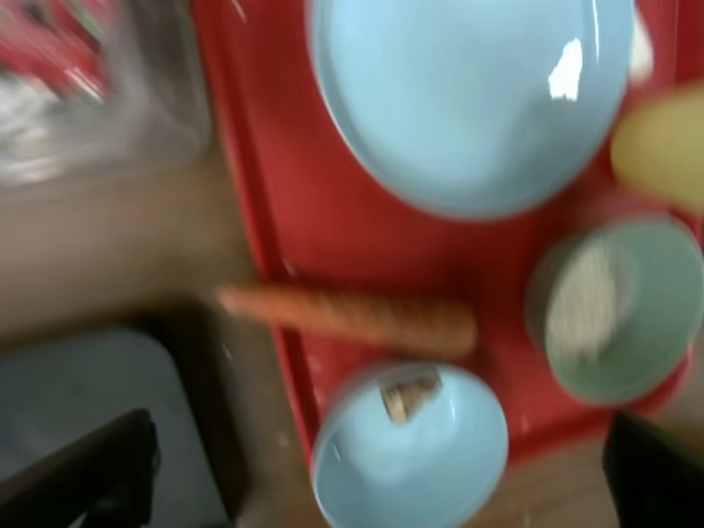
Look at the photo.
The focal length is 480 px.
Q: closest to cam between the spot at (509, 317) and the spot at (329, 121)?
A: the spot at (329, 121)
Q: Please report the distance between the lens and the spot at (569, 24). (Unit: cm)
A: 26.6 centimetres
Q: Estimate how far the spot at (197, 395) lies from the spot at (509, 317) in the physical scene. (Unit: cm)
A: 20.5 centimetres
